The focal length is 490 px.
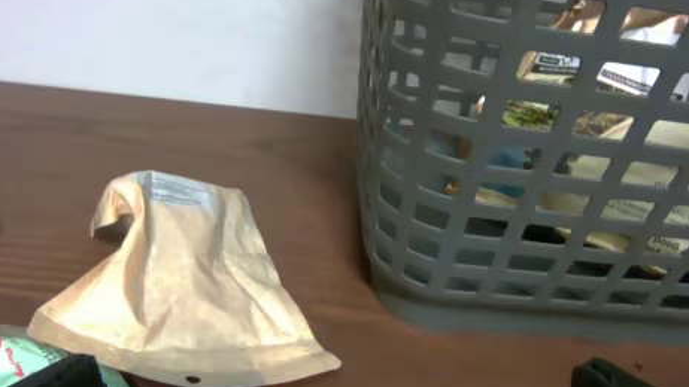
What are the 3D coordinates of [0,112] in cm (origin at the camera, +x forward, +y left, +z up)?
(52.5, 37.8, 8.9)

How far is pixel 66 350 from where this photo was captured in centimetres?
23.6

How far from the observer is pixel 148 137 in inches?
20.52

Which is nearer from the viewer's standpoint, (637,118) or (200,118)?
(637,118)

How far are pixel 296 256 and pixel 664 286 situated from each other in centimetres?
25.4

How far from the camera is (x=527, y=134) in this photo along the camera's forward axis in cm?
23.3

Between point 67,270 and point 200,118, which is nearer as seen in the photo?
point 67,270

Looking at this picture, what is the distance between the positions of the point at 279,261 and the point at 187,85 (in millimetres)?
337

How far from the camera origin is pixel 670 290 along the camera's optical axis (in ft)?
1.02

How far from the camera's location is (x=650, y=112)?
0.739 feet

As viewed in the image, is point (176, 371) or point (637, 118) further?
point (176, 371)

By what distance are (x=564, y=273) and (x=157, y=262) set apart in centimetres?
25.1

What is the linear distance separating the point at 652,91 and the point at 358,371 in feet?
0.71

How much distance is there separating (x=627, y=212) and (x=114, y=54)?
56.9 centimetres

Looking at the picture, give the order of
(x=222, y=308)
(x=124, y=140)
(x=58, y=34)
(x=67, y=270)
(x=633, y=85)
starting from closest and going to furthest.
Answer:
1. (x=633, y=85)
2. (x=222, y=308)
3. (x=67, y=270)
4. (x=124, y=140)
5. (x=58, y=34)

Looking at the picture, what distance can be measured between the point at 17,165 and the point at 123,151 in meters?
0.09

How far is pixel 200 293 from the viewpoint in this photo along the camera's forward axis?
0.29m

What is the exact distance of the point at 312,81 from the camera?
2.004 feet

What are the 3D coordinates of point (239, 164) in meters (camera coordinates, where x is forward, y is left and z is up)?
(0.497, 0.108, 0.029)

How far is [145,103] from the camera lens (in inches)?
23.52

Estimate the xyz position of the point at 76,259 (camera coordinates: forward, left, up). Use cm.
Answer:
(34.4, 19.4, -4.8)

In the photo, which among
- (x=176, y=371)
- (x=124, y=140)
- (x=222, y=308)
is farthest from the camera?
(x=124, y=140)

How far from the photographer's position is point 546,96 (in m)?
0.22
